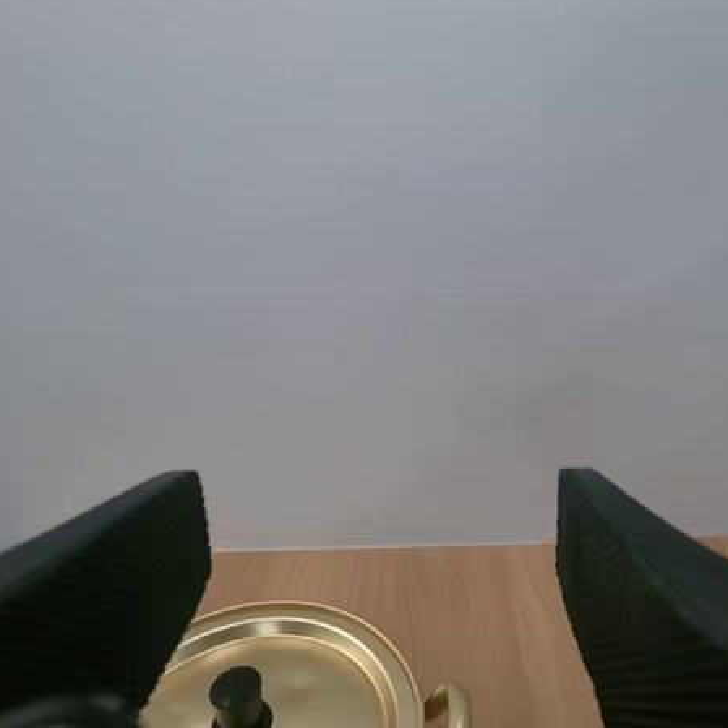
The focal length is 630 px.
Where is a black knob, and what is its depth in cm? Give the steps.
Position in the image: (237, 699)
Endpoints: (209, 697), (261, 697)
Size in pixels = 261 - 209 = 52 px
Real size ≈ 2.2 cm
Distance from the camera = focal length × real size / size in pixels = 630 × 2.2 / 52 = 26.7 cm
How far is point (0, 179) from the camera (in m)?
0.422
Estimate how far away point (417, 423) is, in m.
0.497
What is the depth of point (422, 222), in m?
0.444
